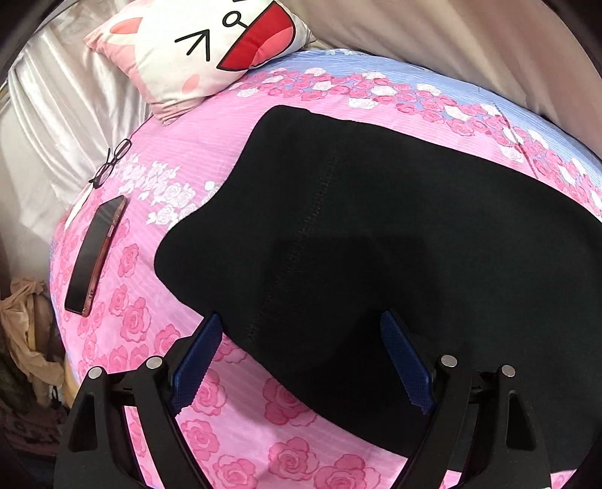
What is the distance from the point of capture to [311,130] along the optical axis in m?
0.165

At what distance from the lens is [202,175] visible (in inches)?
9.00

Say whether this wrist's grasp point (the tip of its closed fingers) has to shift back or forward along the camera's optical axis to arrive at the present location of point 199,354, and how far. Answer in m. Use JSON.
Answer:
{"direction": "back", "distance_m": 0.039}

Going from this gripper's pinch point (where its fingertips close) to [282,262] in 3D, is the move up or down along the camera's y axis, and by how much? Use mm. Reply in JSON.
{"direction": "up", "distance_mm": 28}

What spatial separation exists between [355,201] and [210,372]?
0.489ft

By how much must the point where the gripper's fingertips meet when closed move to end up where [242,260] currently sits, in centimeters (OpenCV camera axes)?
(-3.7, -2.9, 1.3)

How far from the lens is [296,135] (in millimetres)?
166

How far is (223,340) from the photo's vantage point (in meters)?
0.143

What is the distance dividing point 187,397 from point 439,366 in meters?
0.093

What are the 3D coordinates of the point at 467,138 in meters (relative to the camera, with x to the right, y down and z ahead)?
(0.190, -0.129, 0.193)

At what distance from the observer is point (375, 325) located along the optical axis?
0.118 meters

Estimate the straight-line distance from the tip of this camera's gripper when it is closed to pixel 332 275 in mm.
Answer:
28

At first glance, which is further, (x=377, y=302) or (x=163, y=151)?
(x=163, y=151)

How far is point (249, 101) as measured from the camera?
0.304 m

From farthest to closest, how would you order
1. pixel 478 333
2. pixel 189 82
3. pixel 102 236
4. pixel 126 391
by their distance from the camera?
pixel 189 82, pixel 102 236, pixel 478 333, pixel 126 391

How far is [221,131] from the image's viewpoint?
272 millimetres

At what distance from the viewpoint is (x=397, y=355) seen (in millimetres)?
94

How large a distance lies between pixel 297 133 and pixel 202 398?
207mm

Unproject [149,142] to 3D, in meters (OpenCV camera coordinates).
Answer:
(-0.279, -0.200, 0.327)

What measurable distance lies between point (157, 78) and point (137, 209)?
0.918 ft

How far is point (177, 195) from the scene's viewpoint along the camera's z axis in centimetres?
22.3

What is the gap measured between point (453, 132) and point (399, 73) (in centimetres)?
18.8

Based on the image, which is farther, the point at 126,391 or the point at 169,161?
the point at 169,161

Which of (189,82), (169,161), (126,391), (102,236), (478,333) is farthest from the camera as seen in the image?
(189,82)

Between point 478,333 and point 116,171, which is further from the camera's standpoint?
point 116,171

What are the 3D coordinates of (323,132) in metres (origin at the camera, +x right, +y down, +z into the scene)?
(0.016, -0.092, 0.163)

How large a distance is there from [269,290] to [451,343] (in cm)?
11.3
